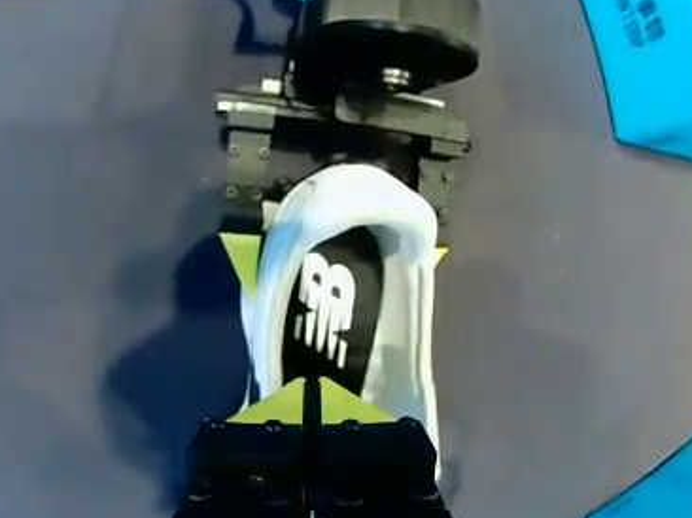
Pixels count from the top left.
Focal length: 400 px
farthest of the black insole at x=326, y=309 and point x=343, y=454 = the black insole at x=326, y=309
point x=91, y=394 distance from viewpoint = 21.1 centimeters
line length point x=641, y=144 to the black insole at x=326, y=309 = 35.5 centimeters
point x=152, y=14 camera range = 21.3 centimeters
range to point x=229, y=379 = 23.3 centimeters
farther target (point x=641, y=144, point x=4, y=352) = point x=641, y=144
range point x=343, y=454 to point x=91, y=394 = 21.3 centimeters
